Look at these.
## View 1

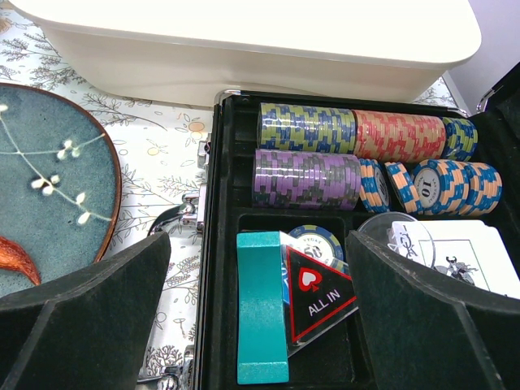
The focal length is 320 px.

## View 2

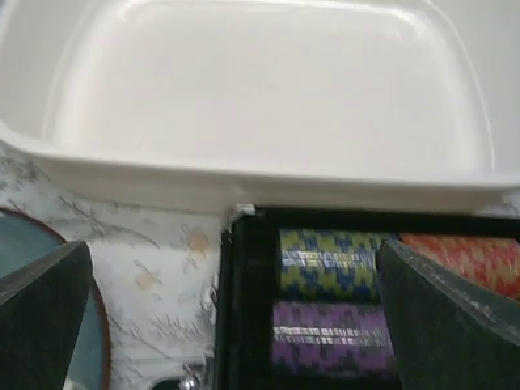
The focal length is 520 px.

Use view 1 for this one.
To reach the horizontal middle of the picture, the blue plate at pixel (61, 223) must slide right.
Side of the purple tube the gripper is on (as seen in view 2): left
